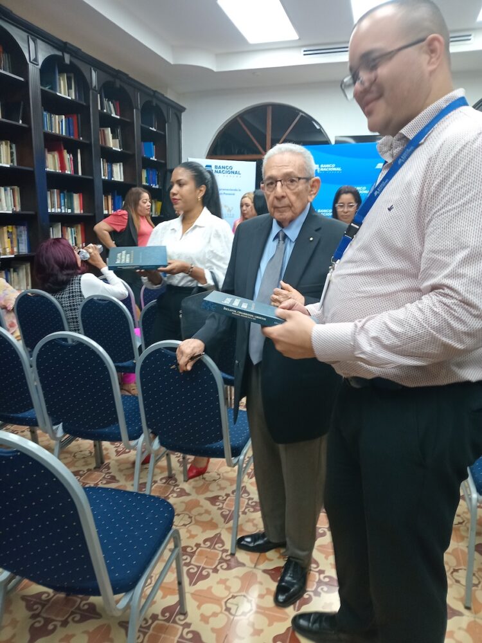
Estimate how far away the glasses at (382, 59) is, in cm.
78.9
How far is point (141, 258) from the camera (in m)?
1.835
